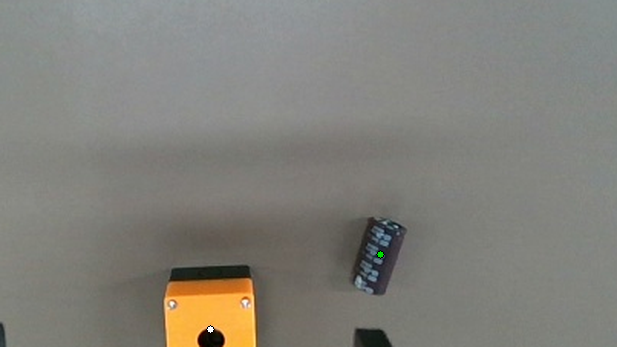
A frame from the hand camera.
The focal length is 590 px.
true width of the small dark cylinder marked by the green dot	34 millimeters
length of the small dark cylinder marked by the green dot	67 millimeters
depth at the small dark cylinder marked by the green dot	505 millimeters
